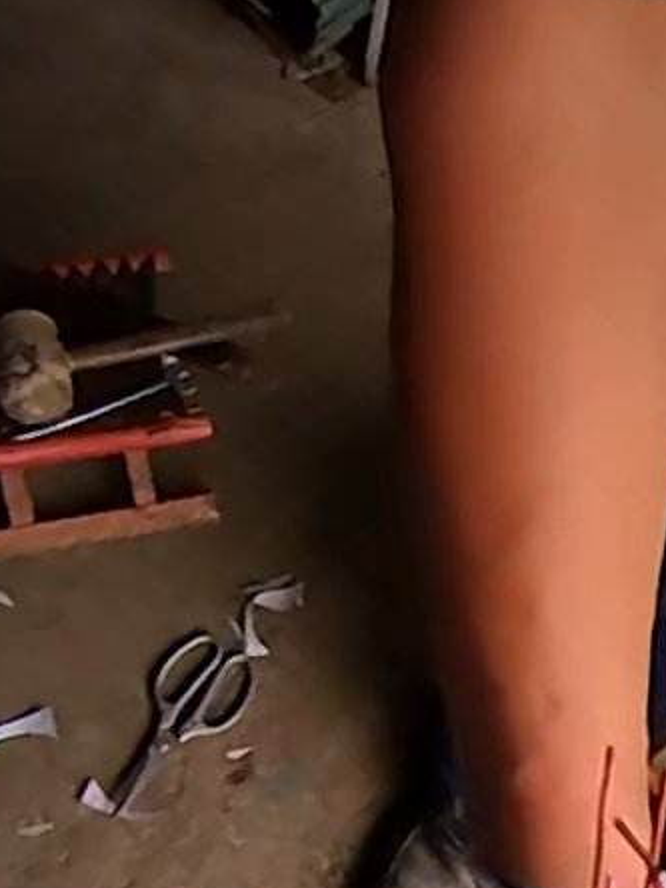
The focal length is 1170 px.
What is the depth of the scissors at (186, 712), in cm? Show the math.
Opposite edges: (108, 792), (254, 669)
True size parallel to the image plane ≈ 19.2 cm
Size in the image = √((254 - 108)² + (792 - 669)²) = 191 px
Depth = focal length · true size / size in the image = 1170 · 19.2 / 191 = 117.6 cm
